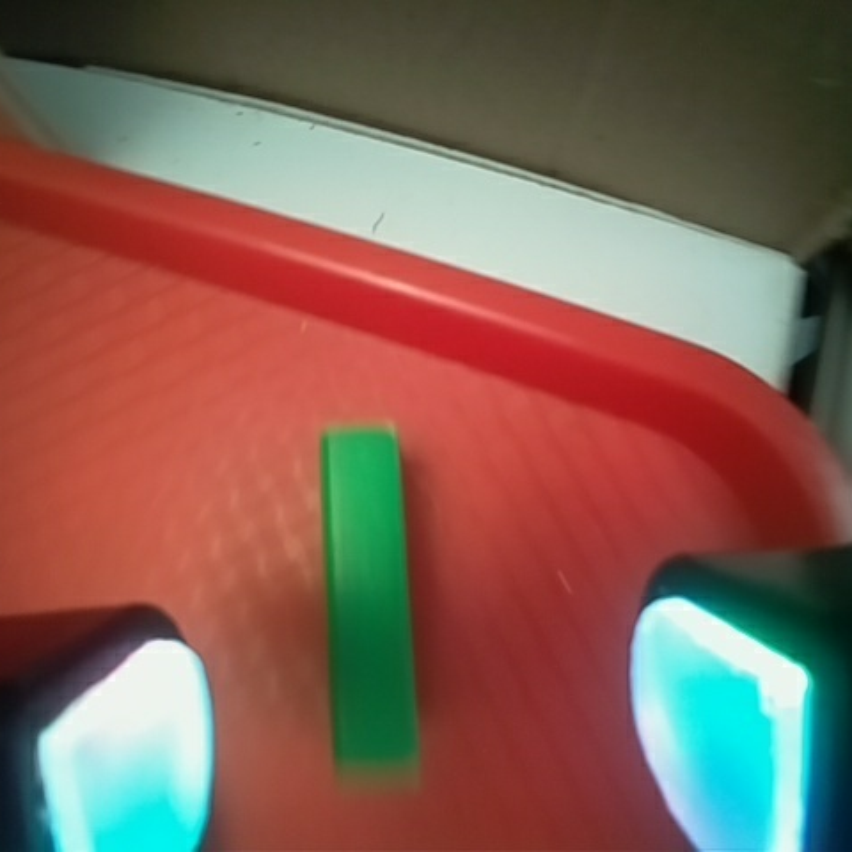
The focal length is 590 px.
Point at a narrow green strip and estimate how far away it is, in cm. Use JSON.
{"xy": [371, 597], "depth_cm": 10.3}
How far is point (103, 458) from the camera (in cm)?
13.5
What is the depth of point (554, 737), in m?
0.125
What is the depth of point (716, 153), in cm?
13.7
